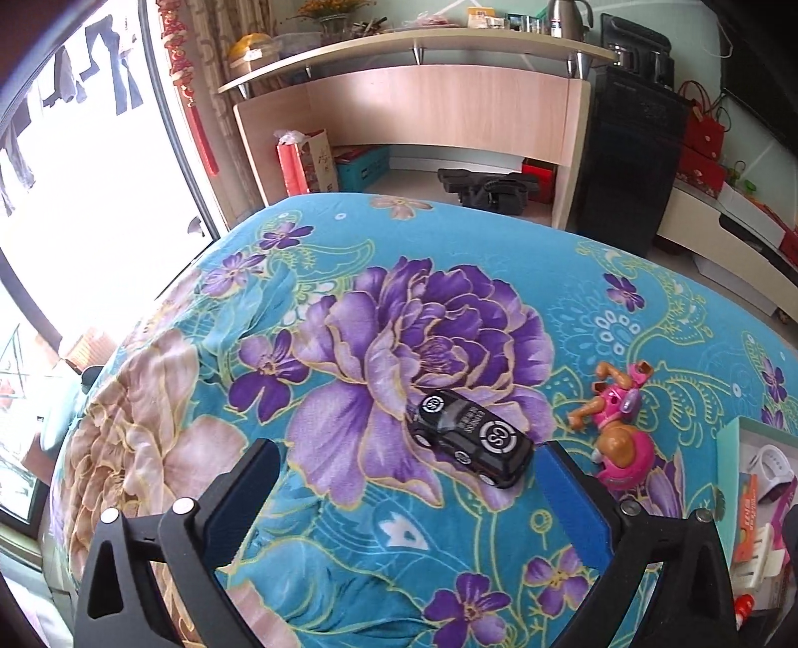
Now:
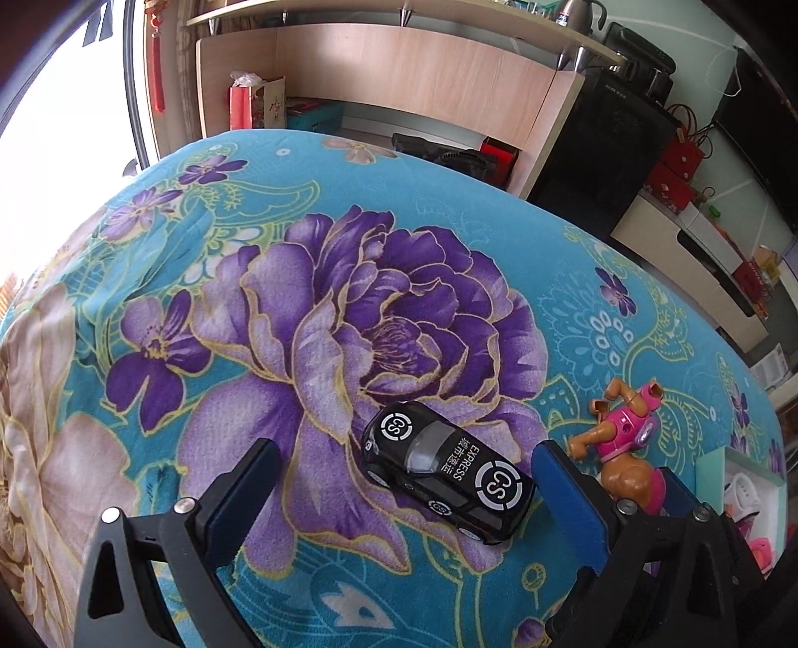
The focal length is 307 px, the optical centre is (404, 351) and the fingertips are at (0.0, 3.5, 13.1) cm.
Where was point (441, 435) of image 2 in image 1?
[460, 406]
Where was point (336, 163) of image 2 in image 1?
[384, 221]
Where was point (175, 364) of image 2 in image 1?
[284, 377]
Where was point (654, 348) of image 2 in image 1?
[664, 335]
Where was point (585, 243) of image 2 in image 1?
[596, 253]
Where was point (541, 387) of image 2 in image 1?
[547, 376]
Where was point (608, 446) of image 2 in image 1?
[600, 416]
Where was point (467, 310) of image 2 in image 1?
[489, 326]
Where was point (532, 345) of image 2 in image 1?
[541, 346]
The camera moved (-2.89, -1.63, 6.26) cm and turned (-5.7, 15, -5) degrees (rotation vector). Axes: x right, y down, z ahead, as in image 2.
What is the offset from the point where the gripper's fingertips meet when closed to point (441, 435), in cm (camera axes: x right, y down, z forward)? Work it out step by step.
Match in image 1: (460, 406)
Lens distortion: small
With the camera's turn undone = (460, 406) rotated by (5.7, -15, 5) degrees = (375, 375)
Parallax in x = 375 - 441 = -66 px
Pixels from centre = 375 - 404 = -29 px
Depth = (focal length * move right - pixels from centre * move ahead) / parallax = (307 * (-2.89) - (-29) * 6.26) / (-66) = (-887.23 - (-181.54)) / (-66) = -705.69 / (-66) = 10.7 cm
Right of the camera = (x - centre x) * depth / focal length = (441 - 404) * 10.7 / 307 = 1.3 cm
Down from the camera = (y - centre y) * depth / focal length = (435 - 351) * 10.7 / 307 = 2.9 cm
From the fingertips = (right, down, depth) - fingertips = (1.3, 2.9, 10.7) - (0.0, 3.5, 13.1) = (1.3, -0.6, -2.4) cm
Would closing now pinch that exact spot? maybe
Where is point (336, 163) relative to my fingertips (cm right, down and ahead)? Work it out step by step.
Match in image 1: (384, 221)
Lens distortion: too large to triangulate
Depth: about 22.6 cm
Right of the camera: about -5.9 cm
Down from the camera: about -16.4 cm
From the fingertips = (right, down, depth) - fingertips = (-5.9, -16.4, 22.6) - (0.0, 3.5, 13.1) = (-5.9, -19.9, 9.5) cm
Would closing now pinch that exact spot? no
